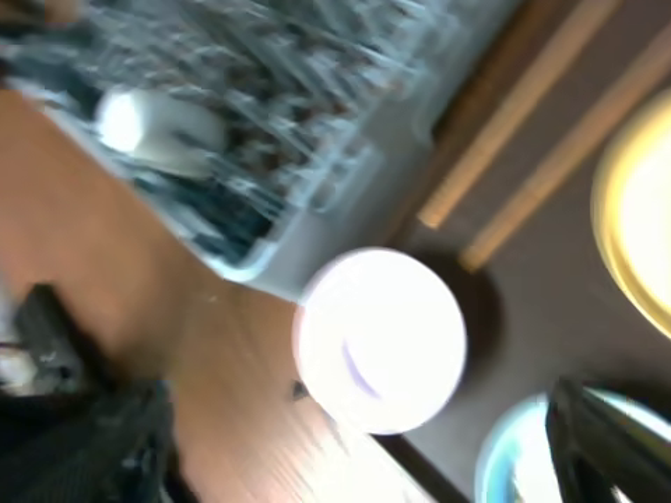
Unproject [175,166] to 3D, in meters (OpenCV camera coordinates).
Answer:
(-0.148, -0.079, 0.428)

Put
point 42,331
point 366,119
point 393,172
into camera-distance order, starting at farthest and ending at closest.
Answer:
1. point 42,331
2. point 393,172
3. point 366,119

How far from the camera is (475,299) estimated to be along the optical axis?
327mm

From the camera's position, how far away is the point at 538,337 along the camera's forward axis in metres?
0.30

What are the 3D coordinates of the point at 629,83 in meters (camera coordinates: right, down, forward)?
(0.209, -0.120, 0.311)

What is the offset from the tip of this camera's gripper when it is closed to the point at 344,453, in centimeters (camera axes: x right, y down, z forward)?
(0.4, 12.2, 25.5)

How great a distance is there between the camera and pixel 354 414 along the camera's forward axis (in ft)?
1.03

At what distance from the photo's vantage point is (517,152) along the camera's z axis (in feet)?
1.10

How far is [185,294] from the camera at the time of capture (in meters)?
0.46

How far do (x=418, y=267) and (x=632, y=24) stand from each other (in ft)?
0.78

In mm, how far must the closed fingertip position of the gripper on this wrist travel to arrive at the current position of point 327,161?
223

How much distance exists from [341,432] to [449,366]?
0.390ft

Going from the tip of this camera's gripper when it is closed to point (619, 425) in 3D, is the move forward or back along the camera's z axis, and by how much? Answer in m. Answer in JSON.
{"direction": "back", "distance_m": 0.019}

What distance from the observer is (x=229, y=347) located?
422 mm

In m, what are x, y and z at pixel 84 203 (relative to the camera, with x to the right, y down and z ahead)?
(-0.309, -0.060, 0.569)

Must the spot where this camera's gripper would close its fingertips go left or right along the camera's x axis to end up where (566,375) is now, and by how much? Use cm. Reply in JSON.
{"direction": "right", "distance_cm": 14.8}

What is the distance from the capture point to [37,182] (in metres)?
0.63

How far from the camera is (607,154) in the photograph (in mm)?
307

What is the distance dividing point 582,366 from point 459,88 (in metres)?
0.23

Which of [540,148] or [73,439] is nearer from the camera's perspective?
[73,439]

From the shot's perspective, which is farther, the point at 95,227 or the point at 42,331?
the point at 95,227

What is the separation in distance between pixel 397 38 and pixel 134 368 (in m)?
0.41

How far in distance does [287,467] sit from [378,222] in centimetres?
21.2

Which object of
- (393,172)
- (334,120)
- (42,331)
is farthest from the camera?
(42,331)

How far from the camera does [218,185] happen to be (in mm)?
454

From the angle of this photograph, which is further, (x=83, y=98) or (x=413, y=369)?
(x=83, y=98)

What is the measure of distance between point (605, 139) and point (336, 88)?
229 millimetres
